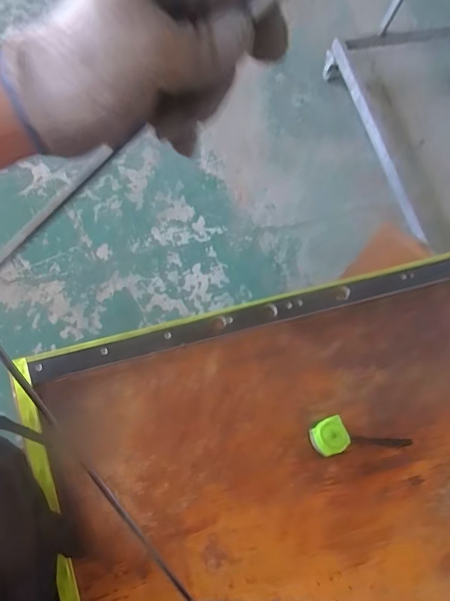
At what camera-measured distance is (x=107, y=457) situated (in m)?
0.648

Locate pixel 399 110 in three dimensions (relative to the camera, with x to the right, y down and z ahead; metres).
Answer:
(0.730, -0.800, 2.396)

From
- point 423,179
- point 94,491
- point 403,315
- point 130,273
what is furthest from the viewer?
point 423,179

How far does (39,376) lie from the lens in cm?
68.3

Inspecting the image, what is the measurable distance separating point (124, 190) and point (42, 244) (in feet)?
1.365

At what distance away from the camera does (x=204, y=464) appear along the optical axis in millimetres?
687

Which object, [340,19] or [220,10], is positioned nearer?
[220,10]

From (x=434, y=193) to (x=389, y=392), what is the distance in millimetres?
1579

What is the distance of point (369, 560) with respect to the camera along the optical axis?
67.8cm

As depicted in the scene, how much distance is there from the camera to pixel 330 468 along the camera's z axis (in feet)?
2.425

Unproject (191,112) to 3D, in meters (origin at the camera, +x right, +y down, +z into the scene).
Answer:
(-0.028, -0.115, 0.307)

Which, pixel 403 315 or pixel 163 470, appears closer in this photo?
pixel 163 470

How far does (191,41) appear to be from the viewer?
0.275 metres

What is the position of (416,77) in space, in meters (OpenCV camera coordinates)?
(0.814, -0.958, 2.486)

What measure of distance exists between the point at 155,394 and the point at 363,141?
5.829 feet

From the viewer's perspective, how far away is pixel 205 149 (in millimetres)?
2056

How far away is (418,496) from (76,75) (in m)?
0.794

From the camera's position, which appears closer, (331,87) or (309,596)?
(309,596)

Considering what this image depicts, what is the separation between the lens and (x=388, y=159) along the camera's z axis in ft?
7.012

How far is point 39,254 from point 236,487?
130.6cm

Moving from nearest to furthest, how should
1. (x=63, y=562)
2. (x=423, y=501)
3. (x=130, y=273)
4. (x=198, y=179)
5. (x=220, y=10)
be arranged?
(x=220, y=10), (x=63, y=562), (x=423, y=501), (x=130, y=273), (x=198, y=179)

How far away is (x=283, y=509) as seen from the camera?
2.255 feet

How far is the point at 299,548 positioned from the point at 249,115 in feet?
6.469
